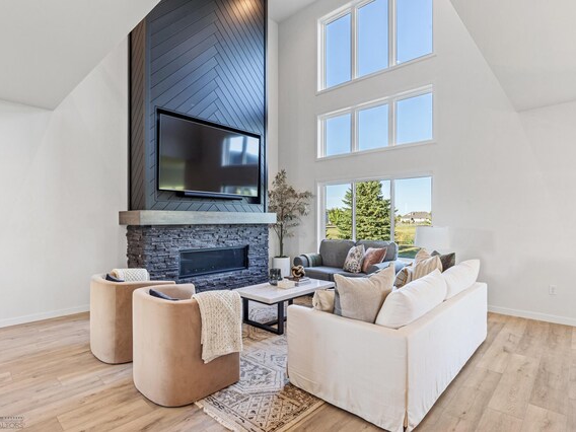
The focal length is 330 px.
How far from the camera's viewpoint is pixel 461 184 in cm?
476

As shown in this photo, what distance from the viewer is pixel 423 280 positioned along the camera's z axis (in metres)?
2.37

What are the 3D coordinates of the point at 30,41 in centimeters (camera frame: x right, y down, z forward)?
(-206, -140, 263)

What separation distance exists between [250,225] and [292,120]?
2.63 m

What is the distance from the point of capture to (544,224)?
162 inches

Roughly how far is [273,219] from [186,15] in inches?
142

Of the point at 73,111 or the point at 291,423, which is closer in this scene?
the point at 291,423

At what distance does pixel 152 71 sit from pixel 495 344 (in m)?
5.40

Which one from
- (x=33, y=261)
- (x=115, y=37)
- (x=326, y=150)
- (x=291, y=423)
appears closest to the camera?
(x=291, y=423)

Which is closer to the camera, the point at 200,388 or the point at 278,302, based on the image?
the point at 200,388

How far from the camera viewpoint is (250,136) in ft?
20.0

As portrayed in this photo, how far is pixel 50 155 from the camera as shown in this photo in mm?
4217

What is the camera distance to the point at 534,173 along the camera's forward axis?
417 cm

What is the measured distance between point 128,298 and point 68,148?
2.66 m

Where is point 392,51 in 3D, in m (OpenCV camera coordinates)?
(1.79, -2.82, 5.60)

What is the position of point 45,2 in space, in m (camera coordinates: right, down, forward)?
(-1.64, -1.44, 2.22)

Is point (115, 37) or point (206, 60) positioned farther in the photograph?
point (206, 60)

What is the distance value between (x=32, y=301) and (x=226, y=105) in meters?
3.97

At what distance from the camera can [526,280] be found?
13.9 feet

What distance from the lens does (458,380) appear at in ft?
8.31

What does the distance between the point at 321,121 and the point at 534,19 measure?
4517mm

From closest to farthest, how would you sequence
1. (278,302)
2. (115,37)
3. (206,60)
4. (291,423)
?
(291,423), (115,37), (278,302), (206,60)

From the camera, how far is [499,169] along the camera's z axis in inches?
175
